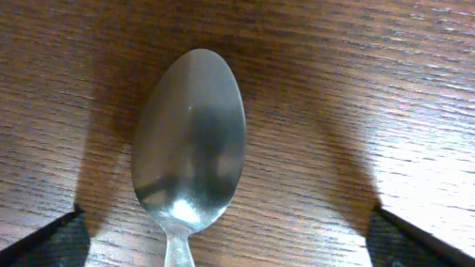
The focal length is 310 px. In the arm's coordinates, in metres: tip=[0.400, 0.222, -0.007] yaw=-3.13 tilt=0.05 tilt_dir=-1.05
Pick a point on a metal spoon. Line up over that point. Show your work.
Metal spoon: pixel (189, 146)
Spot straight below the gripper: (226, 223)
Gap right in the image ≈ -0.009 m
Gap up in the image ≈ 0.034 m
Image right, in the arm's axes = (cos(yaw), sin(yaw)) = (cos(-3.13), sin(-3.13)) = (-1.000, -0.012)
Image up, in the arm's axes = (-sin(yaw), cos(yaw)) = (0.012, -1.000)
Move = gap right * image right + gap up * image up = -0.009 * (-1.000, -0.012) + 0.034 * (0.012, -1.000) = (0.009, -0.034) m
Target = tip + move = (0.400, 0.222) + (0.009, -0.034) = (0.409, 0.188) m
Distance to move = sqrt(0.009^2 + (-0.034)^2) = 0.035 m
Lined up before moving (within 0.02 m)? 0.035 >= 0.02, so no
